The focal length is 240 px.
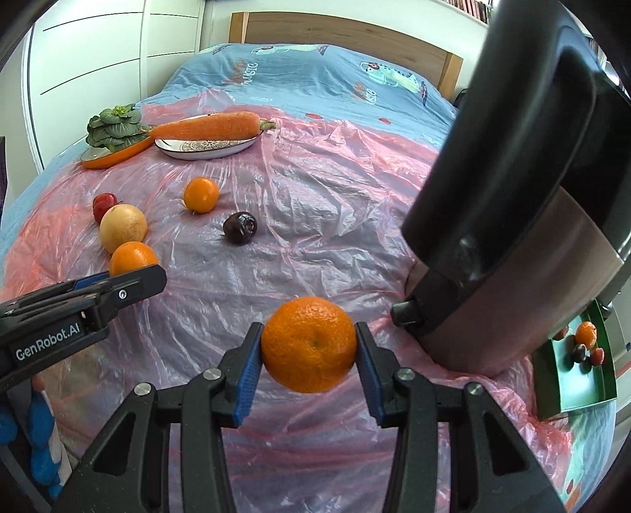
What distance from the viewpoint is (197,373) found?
5.17 inches

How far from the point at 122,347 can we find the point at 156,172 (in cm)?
23.8

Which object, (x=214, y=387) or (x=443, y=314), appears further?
(x=443, y=314)

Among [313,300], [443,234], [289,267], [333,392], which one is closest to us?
[443,234]

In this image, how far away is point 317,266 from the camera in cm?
19.7

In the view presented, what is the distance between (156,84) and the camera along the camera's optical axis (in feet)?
2.921

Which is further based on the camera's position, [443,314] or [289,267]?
[289,267]

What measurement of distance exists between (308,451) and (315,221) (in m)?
0.188

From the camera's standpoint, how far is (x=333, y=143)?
38.8 cm

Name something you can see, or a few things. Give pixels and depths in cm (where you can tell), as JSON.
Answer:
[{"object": "wooden headboard", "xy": [338, 31]}, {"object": "dimpled mandarin", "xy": [310, 344], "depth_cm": 9.4}, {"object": "green tray", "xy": [583, 364]}]

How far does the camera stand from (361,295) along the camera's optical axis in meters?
0.186

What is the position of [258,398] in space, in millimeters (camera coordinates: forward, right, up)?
(128, -30, -80)

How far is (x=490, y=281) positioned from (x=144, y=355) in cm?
22.6

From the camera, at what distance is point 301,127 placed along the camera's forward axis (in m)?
0.404

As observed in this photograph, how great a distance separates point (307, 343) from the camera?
95mm

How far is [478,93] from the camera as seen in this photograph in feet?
0.168

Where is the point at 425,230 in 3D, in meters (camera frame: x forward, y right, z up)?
(0.093, 0.049, 0.015)

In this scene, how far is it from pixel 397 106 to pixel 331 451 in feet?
3.795
